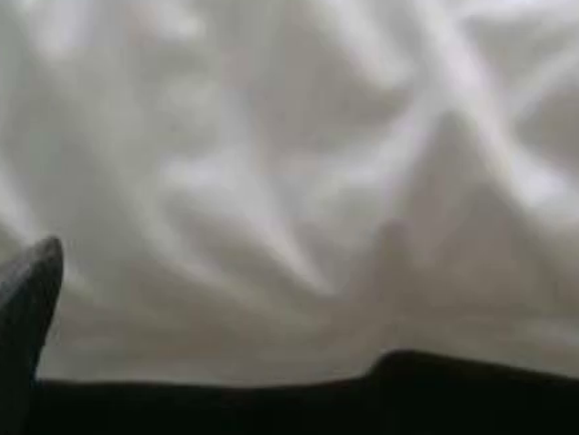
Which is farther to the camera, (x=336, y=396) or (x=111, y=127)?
(x=336, y=396)

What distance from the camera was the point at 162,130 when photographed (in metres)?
0.29

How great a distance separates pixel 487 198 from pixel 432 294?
0.05 m

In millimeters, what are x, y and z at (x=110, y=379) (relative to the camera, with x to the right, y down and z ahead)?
(-102, 69, 365)

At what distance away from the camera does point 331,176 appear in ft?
0.99

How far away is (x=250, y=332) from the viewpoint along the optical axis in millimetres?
325

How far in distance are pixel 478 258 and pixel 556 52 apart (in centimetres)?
8.1

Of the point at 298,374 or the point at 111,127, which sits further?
the point at 298,374

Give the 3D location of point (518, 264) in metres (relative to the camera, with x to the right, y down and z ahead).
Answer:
(0.115, 0.018, 0.324)

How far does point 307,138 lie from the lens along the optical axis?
0.30m

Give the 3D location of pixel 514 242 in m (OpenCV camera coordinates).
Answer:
(0.111, 0.009, 0.319)

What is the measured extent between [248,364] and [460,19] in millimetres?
166

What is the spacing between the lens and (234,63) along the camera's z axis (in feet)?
0.95

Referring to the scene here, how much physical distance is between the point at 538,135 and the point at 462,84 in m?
0.04

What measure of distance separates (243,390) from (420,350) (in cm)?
10.9

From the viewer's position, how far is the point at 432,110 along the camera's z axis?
297mm

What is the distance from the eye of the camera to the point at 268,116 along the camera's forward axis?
295 mm

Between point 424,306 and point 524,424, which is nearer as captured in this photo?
point 424,306

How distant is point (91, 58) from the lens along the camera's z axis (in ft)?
0.93

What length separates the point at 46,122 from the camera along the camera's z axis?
28.6 centimetres

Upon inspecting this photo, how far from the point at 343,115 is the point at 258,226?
0.182ft
